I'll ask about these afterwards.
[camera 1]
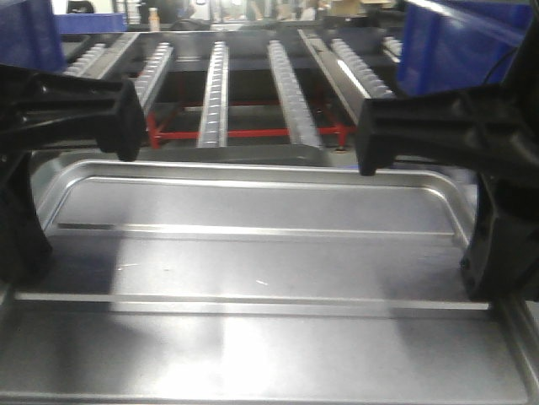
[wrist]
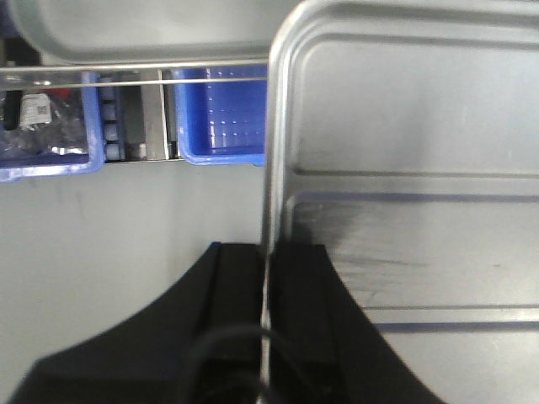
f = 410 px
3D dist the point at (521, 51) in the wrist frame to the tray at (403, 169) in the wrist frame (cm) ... 5
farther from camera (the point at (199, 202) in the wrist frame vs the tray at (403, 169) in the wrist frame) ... point at (199, 202) in the wrist frame
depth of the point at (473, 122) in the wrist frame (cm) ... 12
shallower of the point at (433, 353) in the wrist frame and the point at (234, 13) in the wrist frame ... point at (433, 353) in the wrist frame
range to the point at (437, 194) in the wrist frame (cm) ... 13
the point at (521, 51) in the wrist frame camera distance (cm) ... 12
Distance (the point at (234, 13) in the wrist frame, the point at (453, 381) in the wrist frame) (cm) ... 19
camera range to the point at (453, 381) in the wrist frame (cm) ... 15
